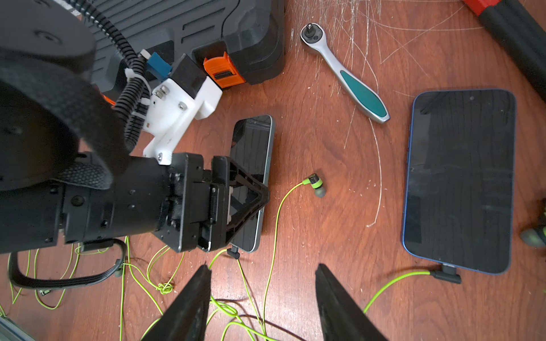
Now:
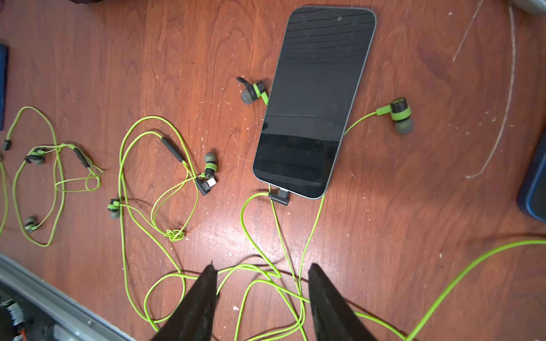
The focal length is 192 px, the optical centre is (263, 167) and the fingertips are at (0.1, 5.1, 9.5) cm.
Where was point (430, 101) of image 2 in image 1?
[335, 174]
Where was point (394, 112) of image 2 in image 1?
[311, 183]
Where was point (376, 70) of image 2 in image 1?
[300, 155]
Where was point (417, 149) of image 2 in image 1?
[333, 207]
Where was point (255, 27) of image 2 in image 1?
[225, 129]
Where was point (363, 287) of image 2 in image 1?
[311, 325]
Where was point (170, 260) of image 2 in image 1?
[160, 312]
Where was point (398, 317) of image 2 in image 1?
out of view
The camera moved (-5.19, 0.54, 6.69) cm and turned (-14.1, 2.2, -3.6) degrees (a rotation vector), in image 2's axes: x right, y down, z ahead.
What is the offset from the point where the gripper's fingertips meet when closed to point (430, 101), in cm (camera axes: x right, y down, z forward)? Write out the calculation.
In image 1: (335, 174)
Lens distortion: small
With the camera's turn undone = (335, 174) rotated by (14.1, -2.2, 3.6) degrees = (329, 131)
Parallax in x = 329 − 430 = -101 px
Pixels from centre = 329 − 263 = 66 px
Depth = (focal length × move right − pixels from centre × move ahead) / parallax = (192 × (-5.19) − 66 × 6.69) / (-101) = (-996.48 − 441.54) / (-101) = -1438.02 / (-101) = 14.2 cm
Right of the camera ≈ 12.4 cm
Down from the camera ≈ -4.6 cm
Offset = (right, down, depth) − fingertips = (12.4, -4.6, 14.2) − (0.1, 5.1, 9.5) = (12.3, -9.7, 4.7) cm
If I closed now, would that point be between the fingertips? no
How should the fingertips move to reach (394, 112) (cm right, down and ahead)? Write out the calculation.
In image 1: (311, 183)
Lens distortion: small
With the camera's turn undone = (311, 183) rotated by (14.1, -2.2, 3.6) degrees = (304, 138)
Parallax in x = 304 − 394 = -90 px
Pixels from centre = 304 − 263 = 41 px
Depth = (focal length × move right − pixels from centre × move ahead) / parallax = (192 × (-5.19) − 41 × 6.69) / (-90) = (-996.48 − 274.29) / (-90) = -1270.77 / (-90) = 14.1 cm
Right of the camera ≈ 9.6 cm
Down from the camera ≈ -3.8 cm
Offset = (right, down, depth) − fingertips = (9.6, -3.8, 14.1) − (0.1, 5.1, 9.5) = (9.5, -8.9, 4.6) cm
If I closed now, would that point be between the fingertips? no
